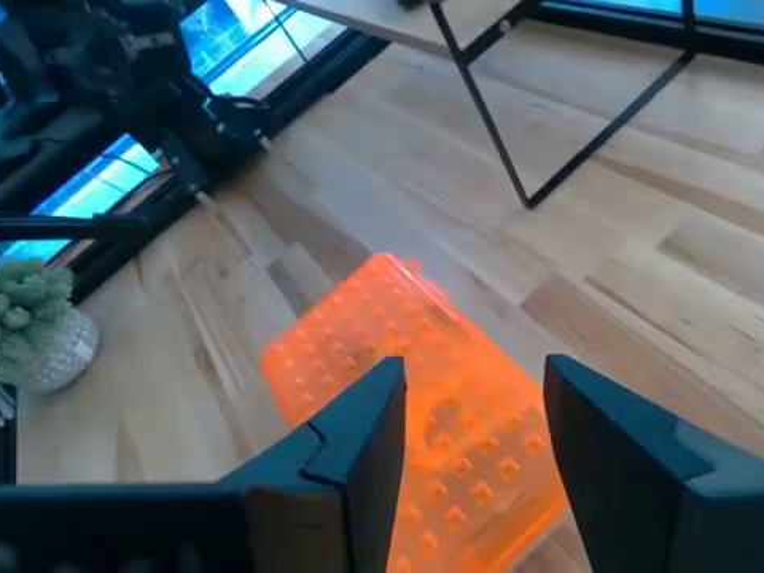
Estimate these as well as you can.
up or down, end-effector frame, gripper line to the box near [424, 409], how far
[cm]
10.5 cm down
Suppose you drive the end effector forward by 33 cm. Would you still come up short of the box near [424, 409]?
No
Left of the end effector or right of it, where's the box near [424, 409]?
Left
